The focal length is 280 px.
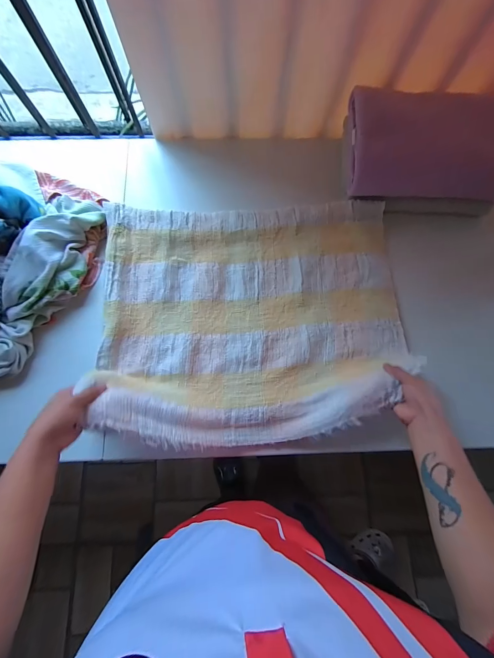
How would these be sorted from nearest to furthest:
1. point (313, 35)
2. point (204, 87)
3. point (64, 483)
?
point (313, 35), point (204, 87), point (64, 483)

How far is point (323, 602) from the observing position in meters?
0.210

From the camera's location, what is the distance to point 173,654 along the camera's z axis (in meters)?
0.177

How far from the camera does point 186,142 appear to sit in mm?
732

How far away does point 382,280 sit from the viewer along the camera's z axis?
610 millimetres

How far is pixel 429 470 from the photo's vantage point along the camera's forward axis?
38.0cm

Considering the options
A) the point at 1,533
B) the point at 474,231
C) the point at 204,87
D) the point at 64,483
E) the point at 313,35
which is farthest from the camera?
the point at 64,483

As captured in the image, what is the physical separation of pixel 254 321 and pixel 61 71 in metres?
0.665

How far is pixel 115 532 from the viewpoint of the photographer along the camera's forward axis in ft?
3.687

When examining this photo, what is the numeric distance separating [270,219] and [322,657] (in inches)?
25.18

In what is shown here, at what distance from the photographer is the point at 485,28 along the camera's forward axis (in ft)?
1.683

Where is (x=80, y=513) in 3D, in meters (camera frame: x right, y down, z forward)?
(-0.663, 0.736, 1.120)

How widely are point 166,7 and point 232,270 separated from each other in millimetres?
452

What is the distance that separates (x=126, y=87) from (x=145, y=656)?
87.7 centimetres

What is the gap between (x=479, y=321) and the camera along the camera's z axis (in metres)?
0.685

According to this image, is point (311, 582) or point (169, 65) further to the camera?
point (169, 65)

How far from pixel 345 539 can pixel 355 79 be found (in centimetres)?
145.3

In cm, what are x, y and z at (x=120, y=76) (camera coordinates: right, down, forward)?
(-26.8, -53.5, 59.4)

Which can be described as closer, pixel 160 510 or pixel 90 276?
pixel 90 276

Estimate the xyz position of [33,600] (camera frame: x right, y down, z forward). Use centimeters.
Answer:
(-78.4, 99.8, 102.8)

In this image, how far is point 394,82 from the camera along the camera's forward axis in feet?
1.952

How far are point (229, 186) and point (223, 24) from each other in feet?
1.155

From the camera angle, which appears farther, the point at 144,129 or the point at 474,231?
the point at 144,129
